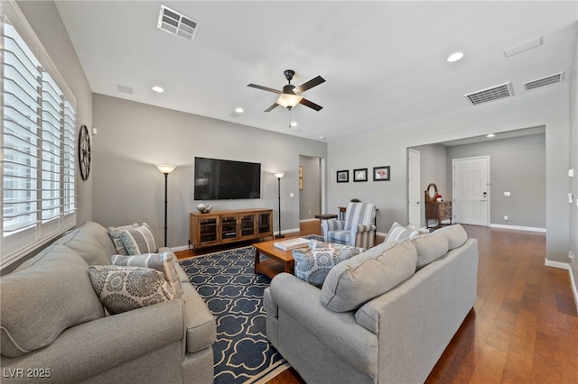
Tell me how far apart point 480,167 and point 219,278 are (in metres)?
8.06

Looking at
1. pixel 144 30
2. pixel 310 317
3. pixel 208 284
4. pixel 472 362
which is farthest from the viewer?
pixel 208 284

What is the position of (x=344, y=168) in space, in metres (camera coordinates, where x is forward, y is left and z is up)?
(6.44, -1.65, 0.71)

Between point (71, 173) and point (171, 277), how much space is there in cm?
207

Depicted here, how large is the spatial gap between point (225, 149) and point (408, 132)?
4176 mm

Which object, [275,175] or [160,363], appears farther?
[275,175]

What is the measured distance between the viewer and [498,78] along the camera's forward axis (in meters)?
2.98

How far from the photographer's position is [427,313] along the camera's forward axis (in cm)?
133

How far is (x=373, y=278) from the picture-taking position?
3.54 ft

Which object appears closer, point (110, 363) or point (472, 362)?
point (110, 363)

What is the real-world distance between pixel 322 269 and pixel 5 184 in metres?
1.93

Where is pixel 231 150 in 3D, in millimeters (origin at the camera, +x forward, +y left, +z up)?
(4938, 1304, 955)

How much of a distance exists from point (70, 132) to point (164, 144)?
1895 millimetres

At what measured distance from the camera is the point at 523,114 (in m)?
3.49

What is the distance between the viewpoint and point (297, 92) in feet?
8.87

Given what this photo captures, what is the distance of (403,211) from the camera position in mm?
5180

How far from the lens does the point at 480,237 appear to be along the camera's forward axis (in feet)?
17.4

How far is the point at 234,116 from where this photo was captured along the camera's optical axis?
4.53 metres

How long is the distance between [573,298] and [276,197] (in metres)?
4.91

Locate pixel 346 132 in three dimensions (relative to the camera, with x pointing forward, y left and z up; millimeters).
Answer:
(5793, -1530, 1578)

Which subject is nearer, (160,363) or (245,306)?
(160,363)

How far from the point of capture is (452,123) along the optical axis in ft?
14.0

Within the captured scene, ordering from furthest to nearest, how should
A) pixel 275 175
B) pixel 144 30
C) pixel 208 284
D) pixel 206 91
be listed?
pixel 275 175 → pixel 206 91 → pixel 208 284 → pixel 144 30
